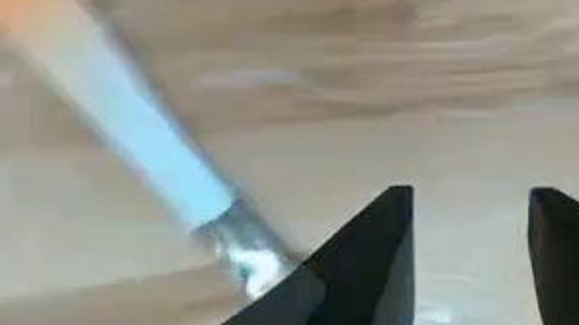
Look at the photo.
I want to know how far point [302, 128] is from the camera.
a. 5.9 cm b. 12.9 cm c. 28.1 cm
b. 12.9 cm

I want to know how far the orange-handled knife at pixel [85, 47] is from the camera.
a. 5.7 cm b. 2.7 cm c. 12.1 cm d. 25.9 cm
c. 12.1 cm

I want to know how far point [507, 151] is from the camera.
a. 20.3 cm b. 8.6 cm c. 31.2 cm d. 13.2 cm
d. 13.2 cm

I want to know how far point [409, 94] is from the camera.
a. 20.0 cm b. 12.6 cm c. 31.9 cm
b. 12.6 cm

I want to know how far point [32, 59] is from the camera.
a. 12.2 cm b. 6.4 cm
a. 12.2 cm

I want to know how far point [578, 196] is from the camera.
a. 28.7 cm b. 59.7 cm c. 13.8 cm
c. 13.8 cm

